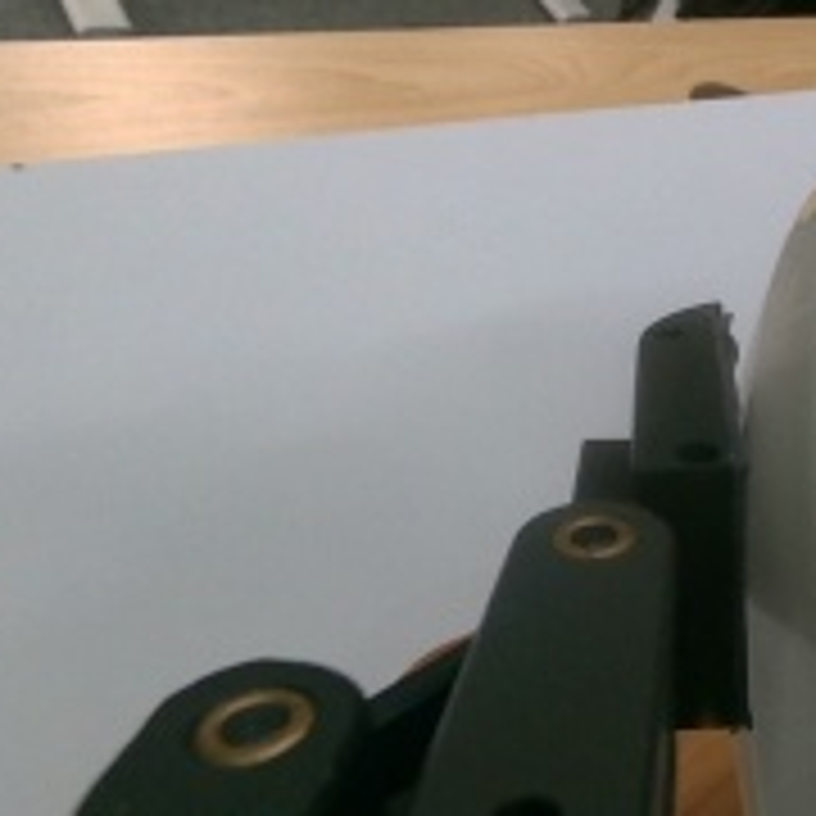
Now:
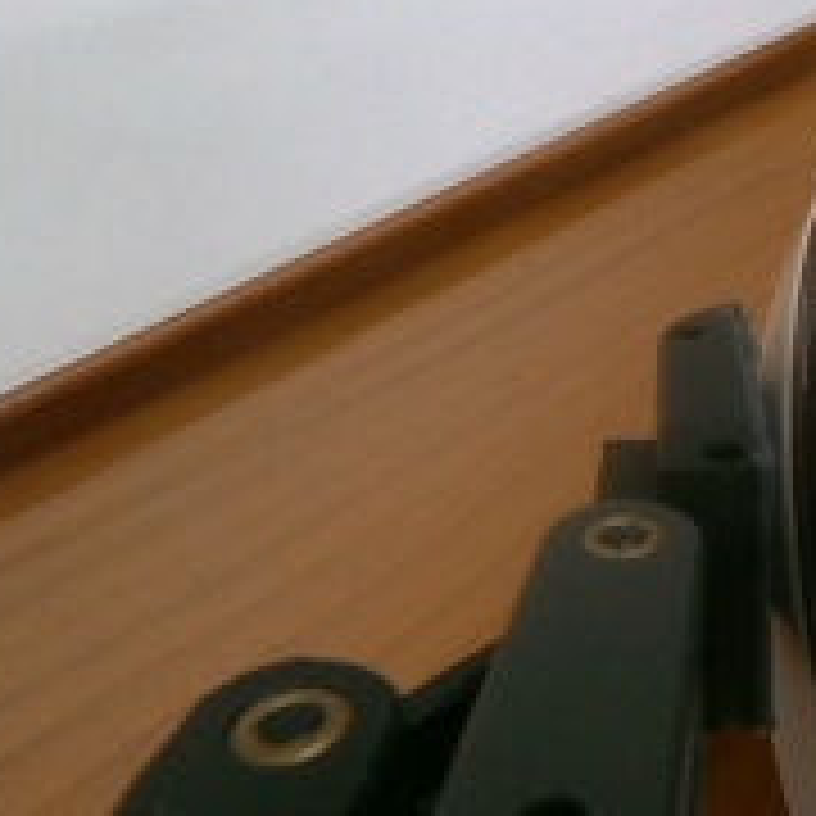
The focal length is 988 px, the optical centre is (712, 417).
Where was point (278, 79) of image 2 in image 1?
hidden
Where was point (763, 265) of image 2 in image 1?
out of view
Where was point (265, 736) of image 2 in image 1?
on the gripper
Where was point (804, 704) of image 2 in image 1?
on the gripper
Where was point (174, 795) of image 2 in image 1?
on the gripper
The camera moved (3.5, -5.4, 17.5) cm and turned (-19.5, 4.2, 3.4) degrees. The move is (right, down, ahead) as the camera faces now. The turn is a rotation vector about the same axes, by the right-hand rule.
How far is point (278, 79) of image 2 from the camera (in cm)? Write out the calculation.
Match in image 1: hidden, so can't triangulate
Estimated depth ≈ 16.3 cm
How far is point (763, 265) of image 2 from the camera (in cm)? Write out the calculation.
Match in image 1: out of view, so can't triangulate
Estimated depth ≈ 18.2 cm
